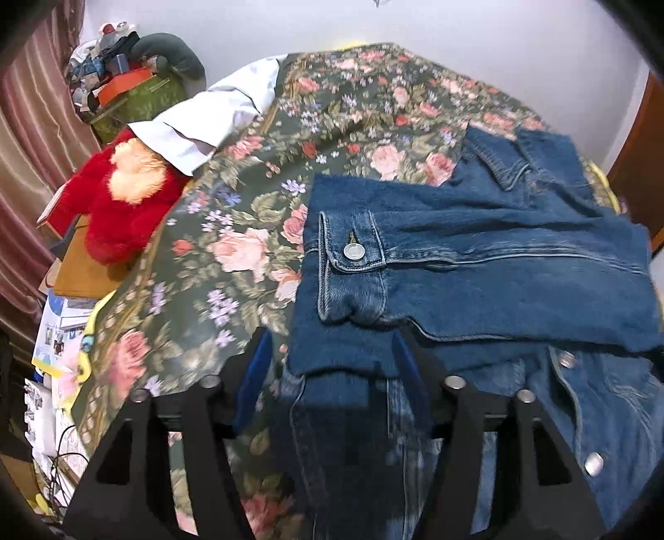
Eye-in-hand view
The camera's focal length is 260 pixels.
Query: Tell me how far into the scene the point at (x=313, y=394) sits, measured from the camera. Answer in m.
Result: Somewhere near 0.158 metres.
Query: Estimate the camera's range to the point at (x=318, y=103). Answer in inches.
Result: Roughly 14.4 inches.
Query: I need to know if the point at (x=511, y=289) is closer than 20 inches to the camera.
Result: Yes.
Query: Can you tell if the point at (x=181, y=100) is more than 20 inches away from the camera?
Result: Yes.
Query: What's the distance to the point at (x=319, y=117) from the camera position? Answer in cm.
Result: 35.5 centimetres, roughly.
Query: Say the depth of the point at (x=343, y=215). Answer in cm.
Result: The camera is 22.2 centimetres from the point at (x=343, y=215).
